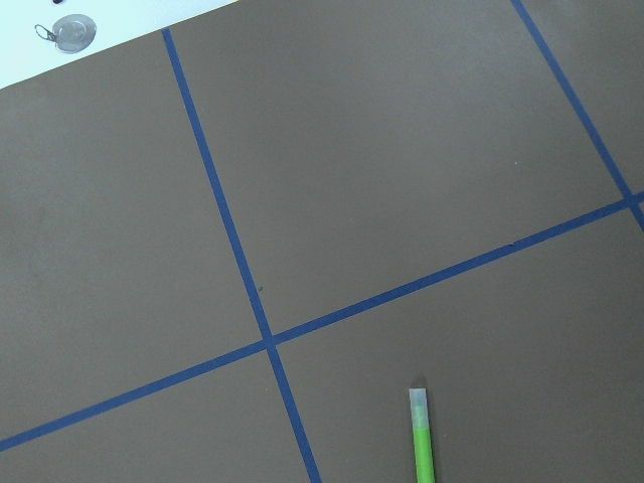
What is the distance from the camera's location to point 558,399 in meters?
0.45

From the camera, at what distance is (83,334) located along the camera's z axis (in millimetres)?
489

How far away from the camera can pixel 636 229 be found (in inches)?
18.91

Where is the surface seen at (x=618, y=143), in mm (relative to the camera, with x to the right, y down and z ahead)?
(320, -108, 503)

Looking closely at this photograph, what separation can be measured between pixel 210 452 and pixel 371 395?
0.545 feet

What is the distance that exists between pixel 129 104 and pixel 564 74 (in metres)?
0.50

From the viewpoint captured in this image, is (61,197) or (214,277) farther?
(61,197)

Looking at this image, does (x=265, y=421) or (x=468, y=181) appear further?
(x=468, y=181)

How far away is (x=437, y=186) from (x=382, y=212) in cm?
6.6

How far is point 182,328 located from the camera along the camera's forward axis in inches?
19.07

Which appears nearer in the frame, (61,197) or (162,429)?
(162,429)

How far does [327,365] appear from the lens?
46.7cm

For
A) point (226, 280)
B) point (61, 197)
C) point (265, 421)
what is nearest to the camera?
point (265, 421)

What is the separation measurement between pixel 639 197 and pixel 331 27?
1.279 ft

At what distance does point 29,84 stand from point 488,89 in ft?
1.79

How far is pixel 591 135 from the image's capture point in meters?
0.51

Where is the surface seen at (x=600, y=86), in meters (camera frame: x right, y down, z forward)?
(0.311, -0.176, 0.520)

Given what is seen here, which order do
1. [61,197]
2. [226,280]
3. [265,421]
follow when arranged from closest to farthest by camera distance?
[265,421] < [226,280] < [61,197]

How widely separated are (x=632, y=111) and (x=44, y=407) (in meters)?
0.70

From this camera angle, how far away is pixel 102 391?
0.47 metres

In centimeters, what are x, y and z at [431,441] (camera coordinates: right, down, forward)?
(10.4, 18.8, 44.4)

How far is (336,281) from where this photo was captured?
0.49 m

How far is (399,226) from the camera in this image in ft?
1.63
